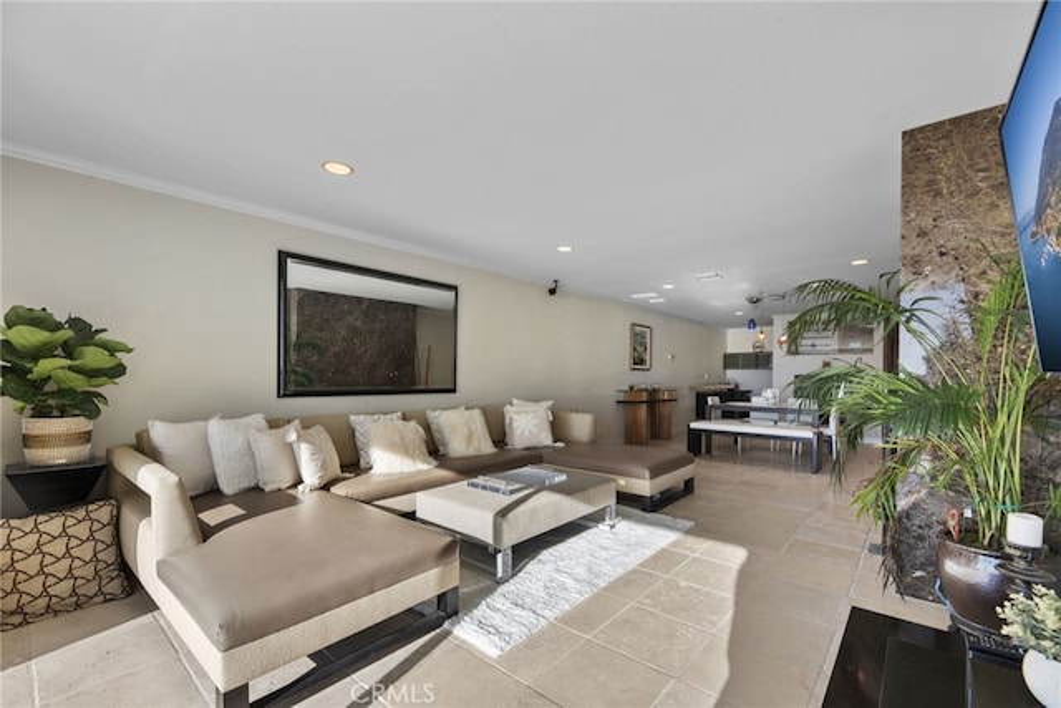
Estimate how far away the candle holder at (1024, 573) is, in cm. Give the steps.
Opposite edges: (996, 568), (1060, 568)
True size ≈ 24.4 cm
Apparent size = 1060 - 996 = 64 px
Focal length ≈ 450 px
Depth = focal length · true size / apparent size = 450 · 24.4 / 64 = 171.6 cm
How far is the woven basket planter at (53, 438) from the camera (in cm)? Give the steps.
Opposite edges: (21, 441), (92, 441)
True size ≈ 35.8 cm
Apparent size = 92 - 21 = 71 px
Depth = focal length · true size / apparent size = 450 · 35.8 / 71 = 226.9 cm
